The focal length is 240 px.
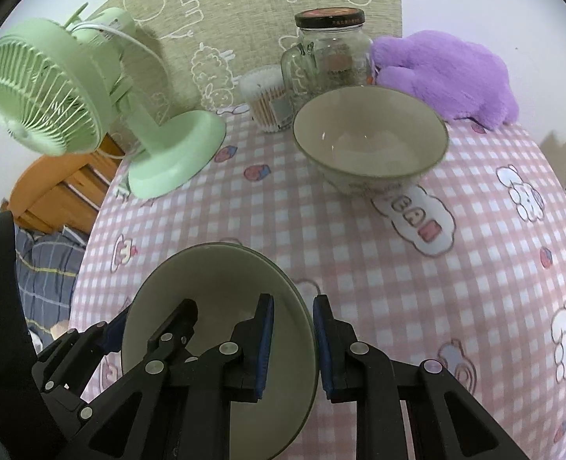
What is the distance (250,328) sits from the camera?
0.284ft

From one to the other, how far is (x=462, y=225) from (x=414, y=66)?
20.5 centimetres

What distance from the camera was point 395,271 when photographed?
0.569 feet

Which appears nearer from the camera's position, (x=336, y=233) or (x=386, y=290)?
(x=386, y=290)

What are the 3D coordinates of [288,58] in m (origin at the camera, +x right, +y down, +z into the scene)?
(0.004, -0.183, 0.210)

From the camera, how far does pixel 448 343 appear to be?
0.135 metres

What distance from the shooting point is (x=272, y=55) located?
0.283 metres

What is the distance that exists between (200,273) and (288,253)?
8.8 centimetres

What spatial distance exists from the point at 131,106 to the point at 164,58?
116 millimetres

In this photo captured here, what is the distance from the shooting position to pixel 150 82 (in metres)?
0.301

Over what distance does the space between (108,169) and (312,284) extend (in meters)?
0.500

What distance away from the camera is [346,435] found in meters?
0.122

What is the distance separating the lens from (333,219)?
0.689ft

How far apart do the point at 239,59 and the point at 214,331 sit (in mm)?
347

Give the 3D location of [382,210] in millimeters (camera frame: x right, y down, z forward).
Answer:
(88, -18, 202)

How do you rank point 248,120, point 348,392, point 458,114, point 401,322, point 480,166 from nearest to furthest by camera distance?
1. point 348,392
2. point 401,322
3. point 480,166
4. point 458,114
5. point 248,120

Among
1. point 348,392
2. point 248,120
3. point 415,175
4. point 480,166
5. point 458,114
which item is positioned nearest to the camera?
point 348,392

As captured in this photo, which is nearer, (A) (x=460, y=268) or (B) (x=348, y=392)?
(B) (x=348, y=392)

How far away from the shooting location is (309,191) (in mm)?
230

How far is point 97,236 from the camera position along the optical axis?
29.0cm

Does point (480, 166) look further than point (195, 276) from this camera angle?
Yes

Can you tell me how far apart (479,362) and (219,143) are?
1.215 ft

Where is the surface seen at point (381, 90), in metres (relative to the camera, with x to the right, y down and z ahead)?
(0.091, -0.133, 0.187)
